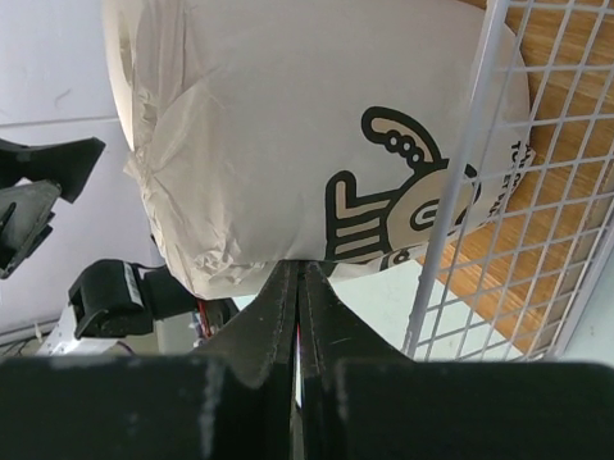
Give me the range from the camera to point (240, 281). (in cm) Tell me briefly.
Somewhere near 14.3 centimetres.
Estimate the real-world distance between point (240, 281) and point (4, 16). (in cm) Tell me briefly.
Around 71.5 centimetres.
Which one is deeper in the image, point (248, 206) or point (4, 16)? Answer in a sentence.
Point (4, 16) is further.
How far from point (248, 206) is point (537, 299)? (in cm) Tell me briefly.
Estimated: 12.0 centimetres.
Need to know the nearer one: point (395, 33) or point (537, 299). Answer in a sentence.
Point (395, 33) is closer.
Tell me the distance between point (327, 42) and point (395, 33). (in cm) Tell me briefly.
Around 2.4 centimetres, point to point.
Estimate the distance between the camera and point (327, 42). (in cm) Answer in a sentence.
Point (327, 42) sits about 13.9 centimetres away.
